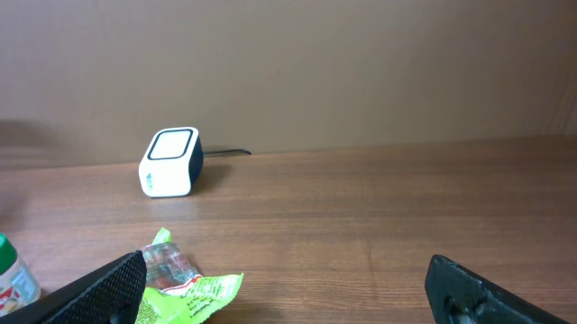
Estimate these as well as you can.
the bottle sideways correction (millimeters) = left 219
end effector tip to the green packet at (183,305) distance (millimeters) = 202
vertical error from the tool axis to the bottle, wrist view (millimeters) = down 119
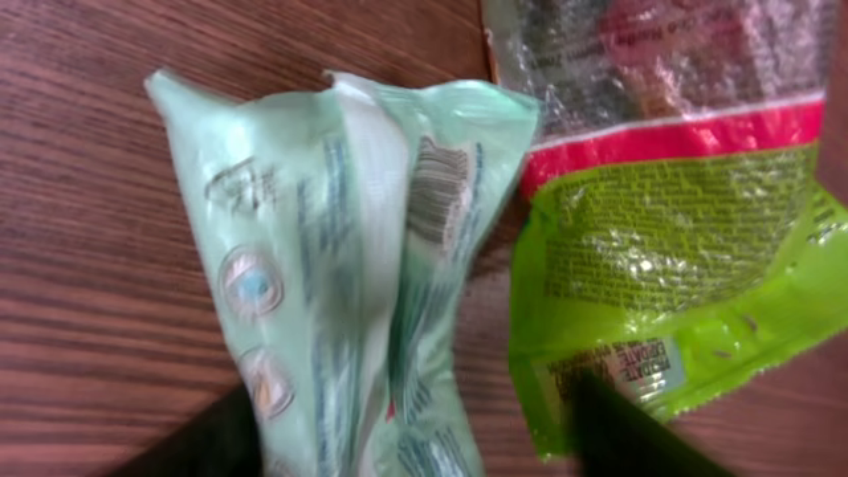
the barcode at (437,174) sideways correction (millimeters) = right 4
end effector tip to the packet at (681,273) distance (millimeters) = 70
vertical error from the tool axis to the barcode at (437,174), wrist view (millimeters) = up 45
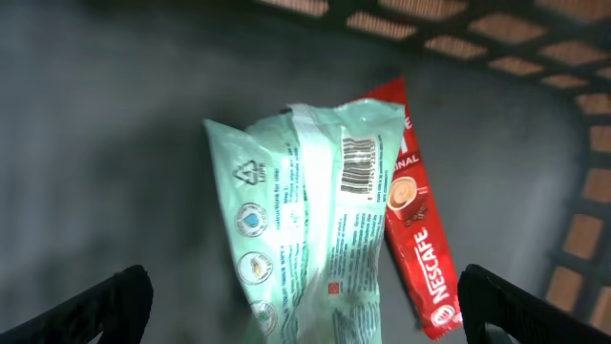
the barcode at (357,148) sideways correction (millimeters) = right 21
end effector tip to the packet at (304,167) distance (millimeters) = 41
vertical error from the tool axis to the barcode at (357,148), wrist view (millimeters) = up 26
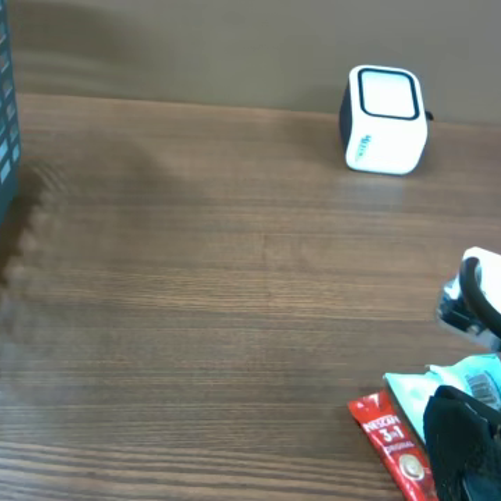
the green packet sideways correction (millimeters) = right 204
